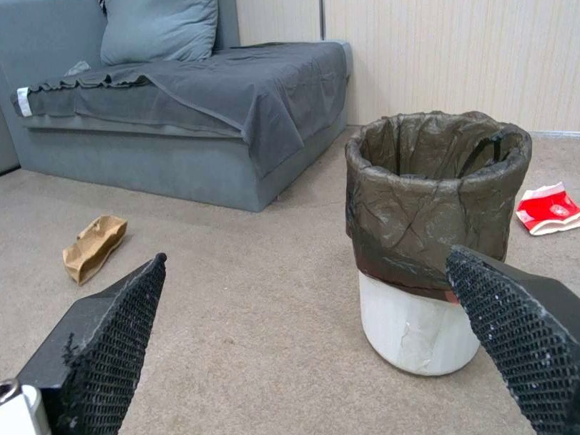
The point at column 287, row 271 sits 835mm from the camera.
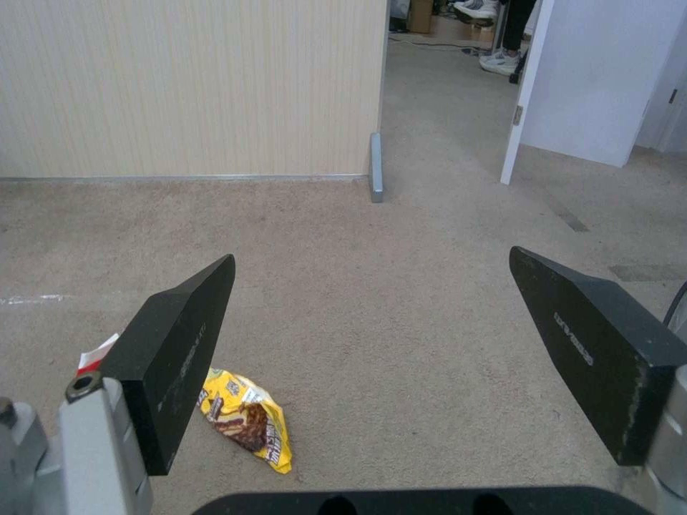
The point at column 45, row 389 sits 544mm from the camera.
